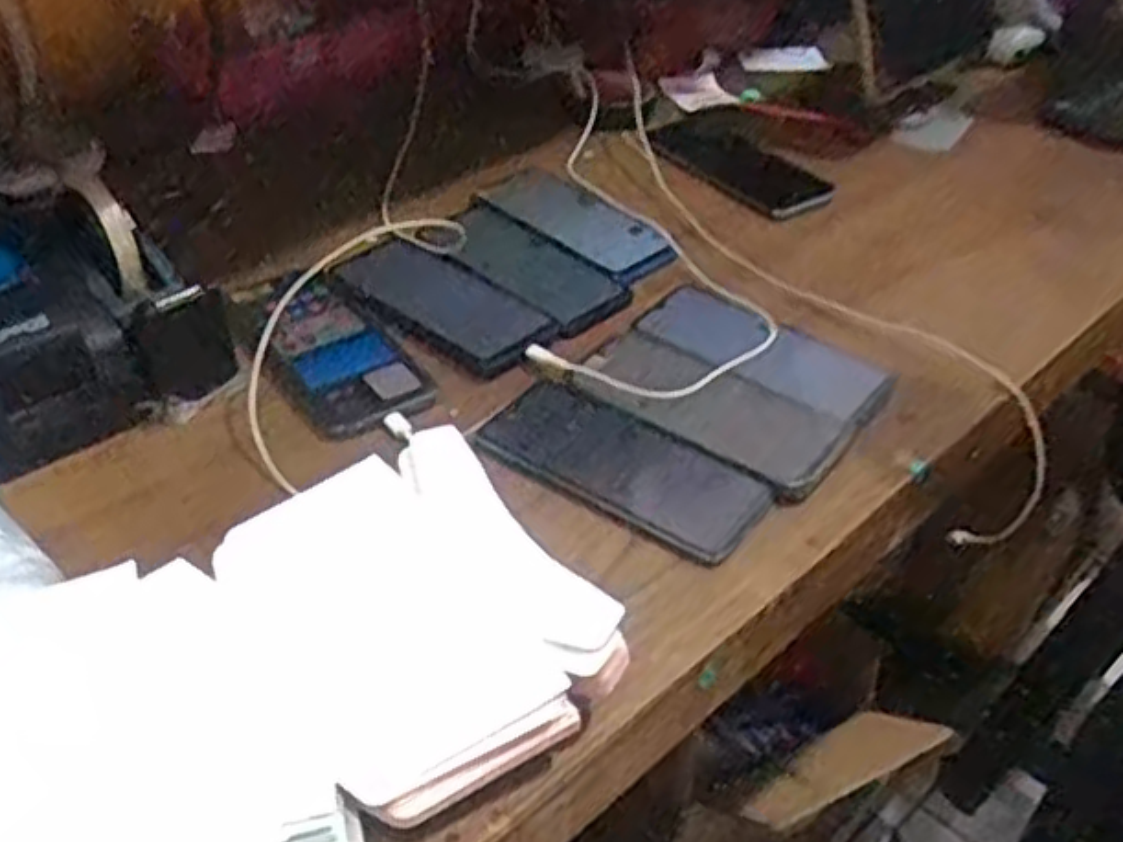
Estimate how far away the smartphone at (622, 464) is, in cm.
65.2
